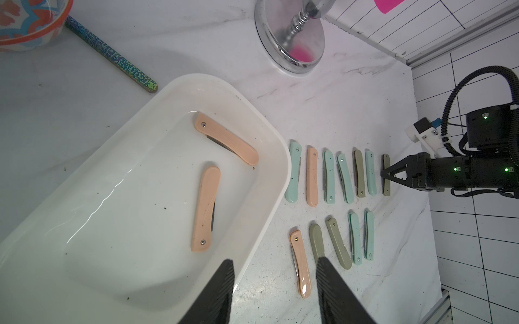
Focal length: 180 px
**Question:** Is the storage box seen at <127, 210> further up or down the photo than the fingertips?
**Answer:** up

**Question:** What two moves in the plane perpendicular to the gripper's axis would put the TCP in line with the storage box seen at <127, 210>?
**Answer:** left: 14.7 cm / down: 4.1 cm

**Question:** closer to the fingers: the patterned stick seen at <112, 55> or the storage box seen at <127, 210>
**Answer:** the storage box

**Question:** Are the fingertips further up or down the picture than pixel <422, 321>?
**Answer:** up

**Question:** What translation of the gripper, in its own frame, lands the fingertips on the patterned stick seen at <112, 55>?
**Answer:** left: 17.0 cm / up: 9.6 cm / forward: 16.6 cm

